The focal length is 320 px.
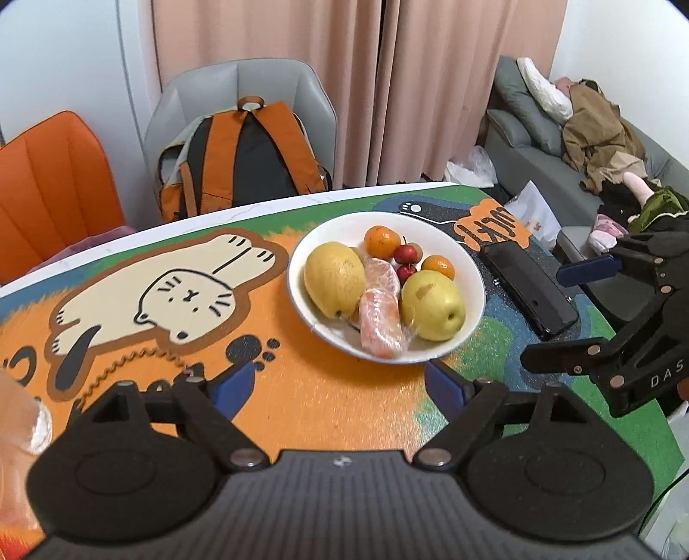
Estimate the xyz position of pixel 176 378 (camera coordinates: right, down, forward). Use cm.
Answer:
(-16.0, 8.8, 27.4)

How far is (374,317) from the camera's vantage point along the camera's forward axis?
0.889 ft

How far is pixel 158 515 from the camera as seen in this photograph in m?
0.039

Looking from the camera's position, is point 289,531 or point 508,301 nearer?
point 289,531

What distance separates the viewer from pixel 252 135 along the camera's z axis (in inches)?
24.88

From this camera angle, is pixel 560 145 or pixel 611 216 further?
pixel 560 145

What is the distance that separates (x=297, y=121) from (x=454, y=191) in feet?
1.268

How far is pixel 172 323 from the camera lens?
1.030ft

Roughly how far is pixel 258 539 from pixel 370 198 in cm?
48.7

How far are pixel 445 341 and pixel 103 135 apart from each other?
103.1cm

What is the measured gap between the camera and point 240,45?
1022 millimetres

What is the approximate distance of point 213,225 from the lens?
0.428 meters

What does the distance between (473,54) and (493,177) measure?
2.615ft

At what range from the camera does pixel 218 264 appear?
1.231 feet

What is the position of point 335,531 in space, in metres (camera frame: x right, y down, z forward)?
(-0.001, 0.038, 0.039)

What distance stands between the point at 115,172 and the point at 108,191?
0.114 meters

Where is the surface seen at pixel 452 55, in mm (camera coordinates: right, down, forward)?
(609, -1272, 1339)

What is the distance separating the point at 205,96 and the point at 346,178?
3.906ft

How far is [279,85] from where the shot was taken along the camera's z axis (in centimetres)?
66.4

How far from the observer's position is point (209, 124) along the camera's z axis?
2.031 ft

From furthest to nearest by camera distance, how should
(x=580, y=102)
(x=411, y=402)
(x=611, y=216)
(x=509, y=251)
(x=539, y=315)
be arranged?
(x=580, y=102)
(x=611, y=216)
(x=509, y=251)
(x=539, y=315)
(x=411, y=402)

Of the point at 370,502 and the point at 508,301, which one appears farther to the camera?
the point at 508,301

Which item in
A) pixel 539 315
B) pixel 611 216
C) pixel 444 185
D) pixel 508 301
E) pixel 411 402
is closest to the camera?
pixel 411 402
